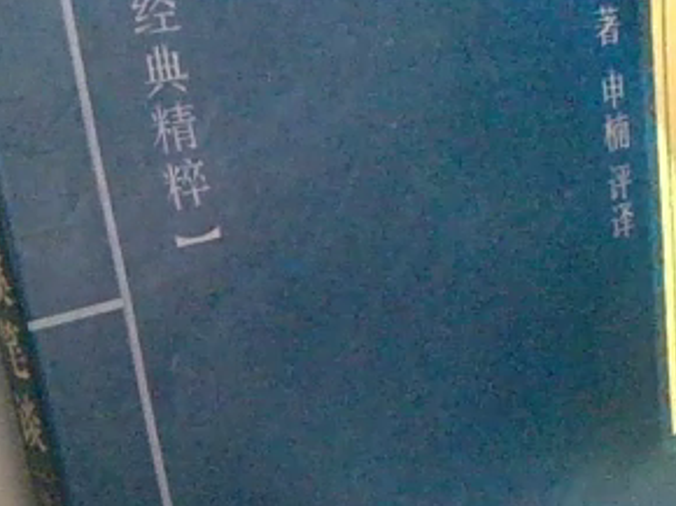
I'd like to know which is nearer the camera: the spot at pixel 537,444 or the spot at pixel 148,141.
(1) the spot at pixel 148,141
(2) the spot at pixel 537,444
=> 1
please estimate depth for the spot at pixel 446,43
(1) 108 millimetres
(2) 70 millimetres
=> 1
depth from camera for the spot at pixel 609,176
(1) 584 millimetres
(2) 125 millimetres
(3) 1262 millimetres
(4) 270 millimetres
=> 2
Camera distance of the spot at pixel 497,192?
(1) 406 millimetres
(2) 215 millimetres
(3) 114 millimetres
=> 3
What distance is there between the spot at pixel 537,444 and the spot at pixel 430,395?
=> 20 millimetres
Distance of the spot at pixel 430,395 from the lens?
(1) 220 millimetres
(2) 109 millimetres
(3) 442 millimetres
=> 2
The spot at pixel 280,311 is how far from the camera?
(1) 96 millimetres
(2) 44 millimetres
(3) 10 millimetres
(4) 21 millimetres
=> 1
